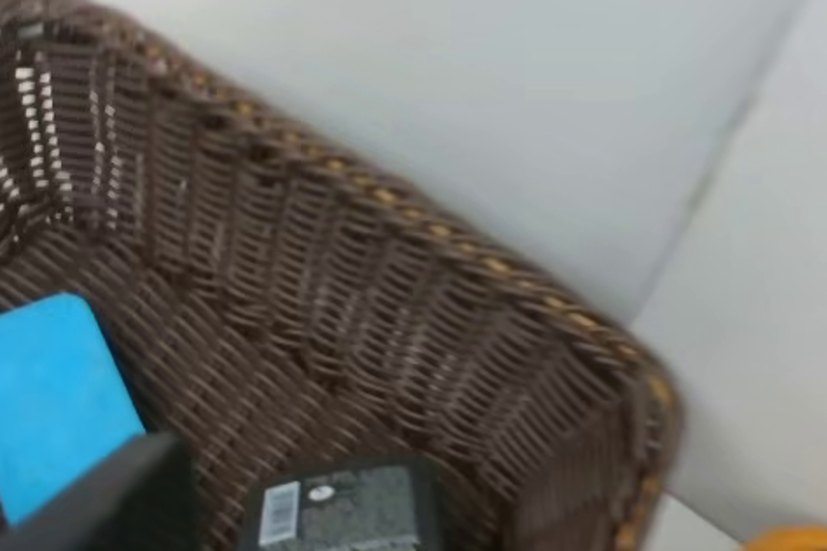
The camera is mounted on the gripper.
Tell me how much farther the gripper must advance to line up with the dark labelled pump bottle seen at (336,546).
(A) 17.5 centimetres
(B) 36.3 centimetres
A
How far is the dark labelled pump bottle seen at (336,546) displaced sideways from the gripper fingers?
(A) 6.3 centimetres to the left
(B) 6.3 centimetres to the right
A
